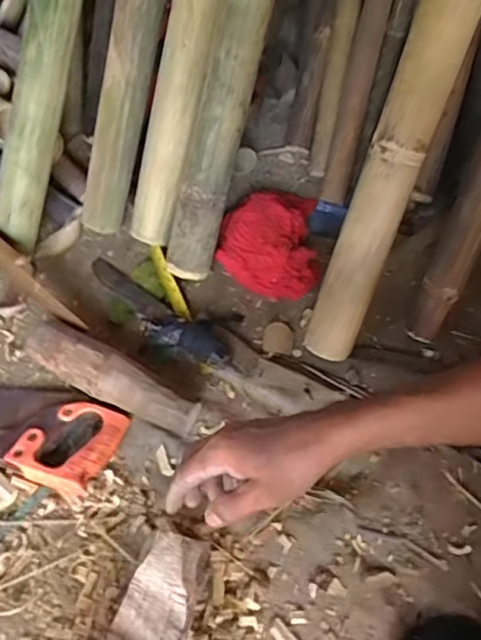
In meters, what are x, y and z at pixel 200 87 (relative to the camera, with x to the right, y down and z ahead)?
(-0.056, -0.327, 0.785)

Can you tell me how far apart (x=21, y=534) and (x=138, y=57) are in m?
0.660

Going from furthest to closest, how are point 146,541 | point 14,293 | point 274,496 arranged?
point 14,293
point 146,541
point 274,496

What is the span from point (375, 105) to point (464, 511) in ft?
2.378

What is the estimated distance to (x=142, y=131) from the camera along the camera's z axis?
2.956ft

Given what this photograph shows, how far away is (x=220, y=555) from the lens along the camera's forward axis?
0.646m

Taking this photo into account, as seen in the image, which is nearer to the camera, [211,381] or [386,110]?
[386,110]

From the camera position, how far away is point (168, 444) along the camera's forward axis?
725 millimetres

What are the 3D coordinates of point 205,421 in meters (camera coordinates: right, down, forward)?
(-0.046, 0.133, 0.753)

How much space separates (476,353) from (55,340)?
612 mm

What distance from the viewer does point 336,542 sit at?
664 mm

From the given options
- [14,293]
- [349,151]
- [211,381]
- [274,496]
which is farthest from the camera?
[349,151]

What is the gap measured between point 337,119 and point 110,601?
0.962 metres

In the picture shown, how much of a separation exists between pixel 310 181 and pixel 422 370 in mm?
474

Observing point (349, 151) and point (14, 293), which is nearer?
point (14, 293)

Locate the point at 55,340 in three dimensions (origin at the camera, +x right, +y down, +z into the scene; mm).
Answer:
(-244, 27, 750)

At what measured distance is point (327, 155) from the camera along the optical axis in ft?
3.633

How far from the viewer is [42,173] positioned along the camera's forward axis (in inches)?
34.28

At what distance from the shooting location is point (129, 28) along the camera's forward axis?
2.633ft

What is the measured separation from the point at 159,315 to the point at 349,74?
701 millimetres

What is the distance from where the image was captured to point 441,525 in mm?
682

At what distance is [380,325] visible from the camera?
2.875 feet
